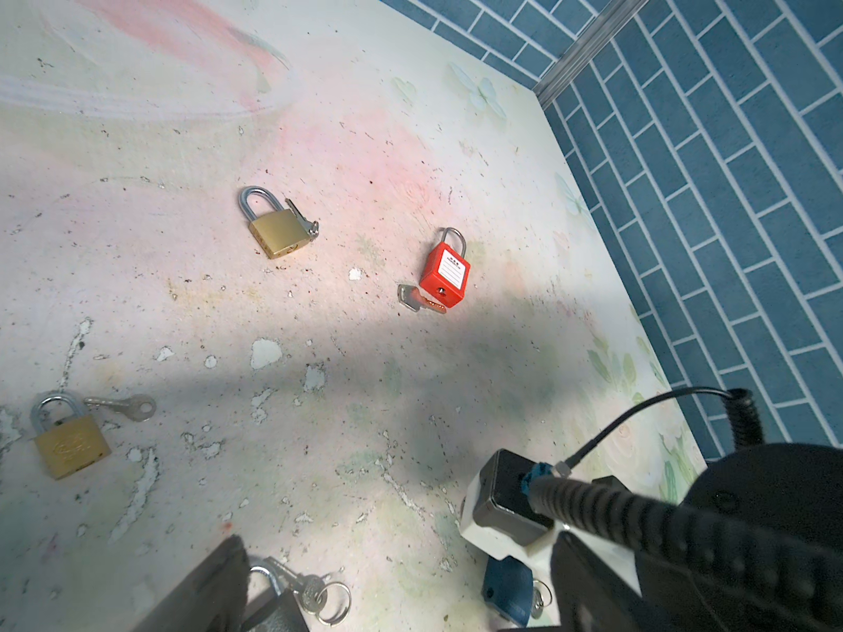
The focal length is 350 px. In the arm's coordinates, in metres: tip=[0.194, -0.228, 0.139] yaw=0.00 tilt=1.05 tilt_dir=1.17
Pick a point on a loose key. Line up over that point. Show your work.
Loose key: at (124, 406)
Spot straight below the gripper: (254, 542)
Offset right in the picture ≈ -0.074 m
Offset up in the picture ≈ 0.059 m
Picture right, in the arm's axes = (cos(yaw), sin(yaw)) = (cos(0.00), sin(0.00)) = (1.000, 0.000)
Picture up, in the arm's axes = (-sin(yaw), cos(yaw)) = (0.000, 1.000)
Move = offset right · picture right + offset up · picture up = -0.074 · (1.000, 0.000) + 0.059 · (0.000, 1.000) = (-0.074, 0.059) m
Goal = tip + move = (0.194, -0.228) + (-0.074, 0.059) = (0.120, -0.169) m
Length of the move = √((-0.074)² + 0.059²) = 0.095 m
Already lined up (within 0.02 m)? 0.095 ≥ 0.02, so no
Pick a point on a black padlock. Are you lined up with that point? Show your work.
Black padlock: at (282, 601)
Spot straight below the gripper: (254, 542)
Offset right in the picture ≈ 0.015 m
Offset up in the picture ≈ -0.025 m
Picture right, in the arm's axes = (cos(yaw), sin(yaw)) = (cos(0.00), sin(0.00)) = (1.000, 0.000)
Picture up, in the arm's axes = (-sin(yaw), cos(yaw)) = (0.000, 1.000)
Move = offset right · picture right + offset up · picture up = 0.015 · (1.000, 0.000) + (-0.025) · (0.000, 1.000) = (0.015, -0.025) m
Goal = tip + move = (0.194, -0.228) + (0.015, -0.025) = (0.209, -0.253) m
Length of the move = √(0.015² + (-0.025)²) = 0.029 m
Lined up (within 0.02 m)? 0.029 ≥ 0.02, so no
